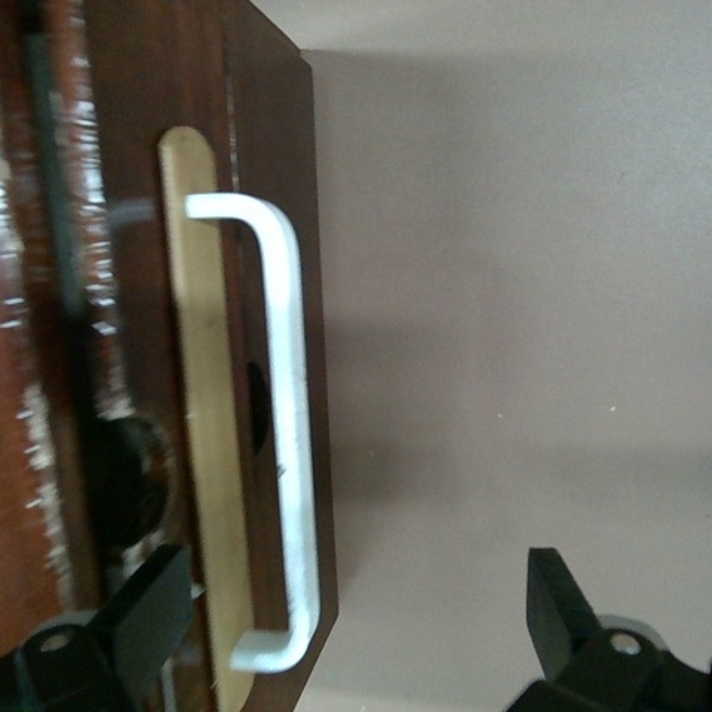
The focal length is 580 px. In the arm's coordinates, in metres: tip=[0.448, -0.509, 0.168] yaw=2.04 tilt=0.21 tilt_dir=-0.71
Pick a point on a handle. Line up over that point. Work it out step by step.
Handle: pixel (287, 430)
Going straight down, the gripper lands at: (436, 418)
Offset right in the image ≈ -0.029 m
Offset up in the image ≈ 0.036 m (measured parallel to the ground, though from here the point appears below the landing spot)
Image right, in the arm's axes = (cos(yaw), sin(yaw)) = (cos(2.04), sin(2.04)) = (-0.452, 0.892)
Image up, in the arm's axes = (-sin(yaw), cos(yaw)) = (-0.892, -0.452)
Move = offset right × image right + offset up × image up = -0.029 × (-0.452, 0.892) + 0.036 × (-0.892, -0.452) = (-0.019, -0.042) m
Goal = tip + move = (0.448, -0.509) + (-0.019, -0.042) = (0.429, -0.551) m
Distance to move = √((-0.019)² + (-0.042)²) = 0.046 m
Lined up to begin with (within 0.02 m)? 0.046 ≥ 0.02, so no
